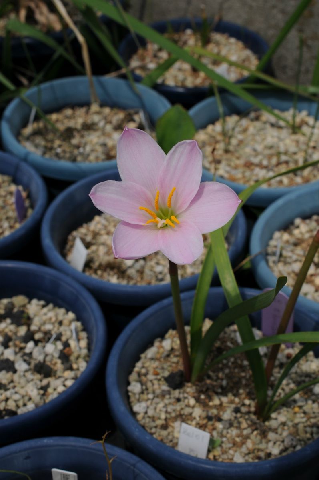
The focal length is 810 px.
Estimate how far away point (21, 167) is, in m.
0.66
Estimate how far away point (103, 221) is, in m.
0.65
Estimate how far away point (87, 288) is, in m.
0.56
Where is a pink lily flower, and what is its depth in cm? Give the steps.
Position in the image: (162, 199)
Edge pixels: (117, 163), (206, 232)
Apparent size = √((206 − 117)² + (232 − 163)²) = 113 px
True size ≈ 5.6 cm
Distance from the camera = focal length × true size / apparent size = 810 × 5.6 / 113 = 40.1 cm
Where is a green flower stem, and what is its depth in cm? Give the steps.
Position in the image: (179, 319)
Edge pixels: (170, 260), (188, 381)
Apparent size = √((188 − 170)² + (381 − 260)²) = 122 px
True size ≈ 6.8 cm
Distance from the camera = focal length × true size / apparent size = 810 × 6.8 / 122 = 45.1 cm
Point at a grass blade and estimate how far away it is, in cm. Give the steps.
Position in the image: (243, 321)
Edge pixels: (214, 231), (263, 408)
Apparent size = √((263 − 214)² + (408 − 231)²) = 184 px
True size ≈ 10.4 cm
Distance from the camera = focal length × true size / apparent size = 810 × 10.4 / 184 = 45.8 cm
